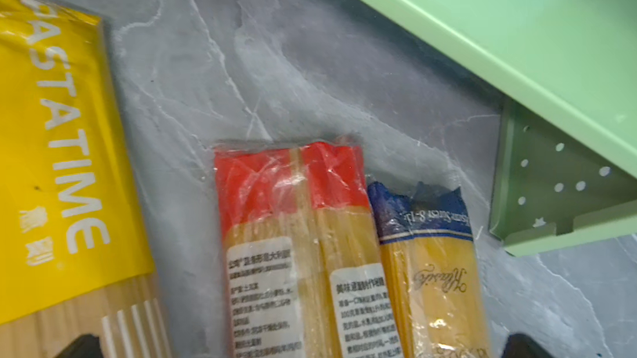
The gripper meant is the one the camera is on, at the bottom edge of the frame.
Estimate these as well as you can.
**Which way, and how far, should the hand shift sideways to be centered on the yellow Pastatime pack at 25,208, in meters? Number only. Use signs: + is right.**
-0.113

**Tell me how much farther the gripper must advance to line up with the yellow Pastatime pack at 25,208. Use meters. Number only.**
0.068

